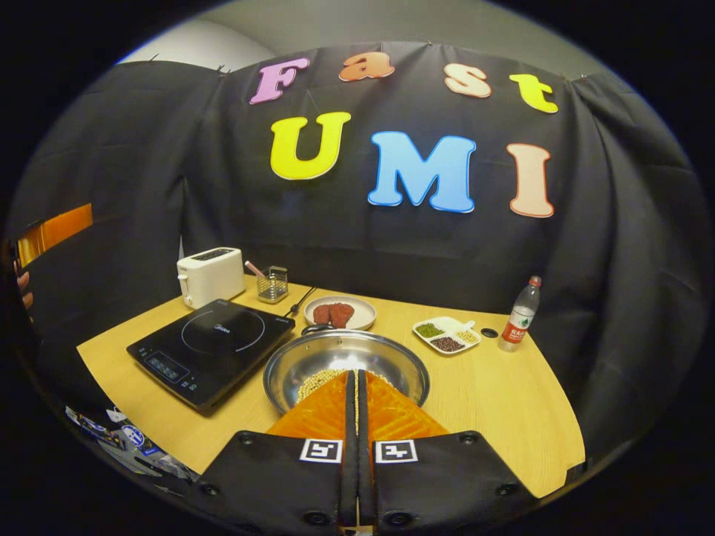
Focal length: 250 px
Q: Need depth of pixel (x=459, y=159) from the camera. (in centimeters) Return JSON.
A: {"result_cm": 67.3}
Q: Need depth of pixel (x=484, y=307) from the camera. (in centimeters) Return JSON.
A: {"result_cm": 77.9}
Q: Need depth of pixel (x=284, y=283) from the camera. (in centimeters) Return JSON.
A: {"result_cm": 78.3}
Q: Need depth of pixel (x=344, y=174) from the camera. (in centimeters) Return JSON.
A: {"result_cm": 79.6}
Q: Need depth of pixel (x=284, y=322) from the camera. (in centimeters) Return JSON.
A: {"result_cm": 53.2}
